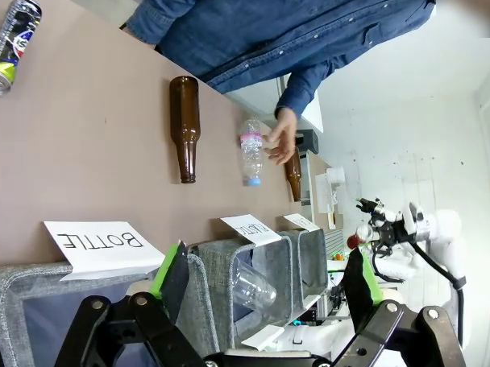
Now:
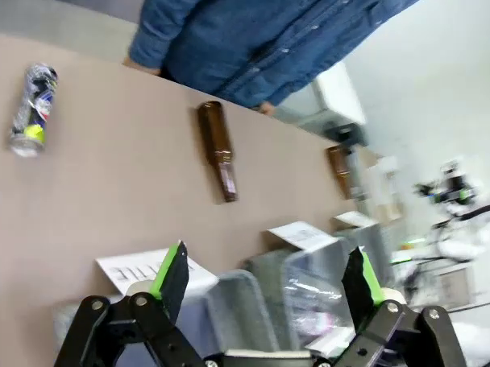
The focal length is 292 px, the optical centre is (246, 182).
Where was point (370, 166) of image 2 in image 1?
[318, 173]
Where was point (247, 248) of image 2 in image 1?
[196, 233]
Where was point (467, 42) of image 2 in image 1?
[439, 76]
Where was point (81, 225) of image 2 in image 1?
[33, 182]
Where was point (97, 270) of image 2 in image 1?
[41, 234]
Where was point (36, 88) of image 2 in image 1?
[17, 24]
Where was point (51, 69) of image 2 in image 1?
[37, 7]
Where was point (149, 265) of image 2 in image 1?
[98, 236]
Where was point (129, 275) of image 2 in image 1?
[77, 244]
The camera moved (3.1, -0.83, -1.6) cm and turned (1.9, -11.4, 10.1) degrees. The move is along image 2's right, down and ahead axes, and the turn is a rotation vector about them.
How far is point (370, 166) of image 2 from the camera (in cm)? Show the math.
Match in image 1: (318, 173)
Lens distortion: too large to triangulate
Depth by eye ~ 215.0 cm
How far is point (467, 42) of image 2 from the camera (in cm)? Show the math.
Match in image 1: (439, 76)
Lens distortion: too large to triangulate
Depth by eye ~ 217.9 cm
